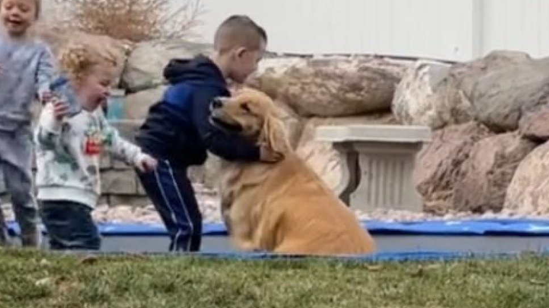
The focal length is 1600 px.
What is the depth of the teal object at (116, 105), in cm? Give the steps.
Opposite edges: (116, 88), (114, 121)
Real size ≈ 26.0 cm
Apparent size = sqrt((116 - 114)^2 + (121 - 88)^2) = 33 px
Depth = focal length * real size / apparent size = 1600 * 26.0 / 33 = 1260.6 cm
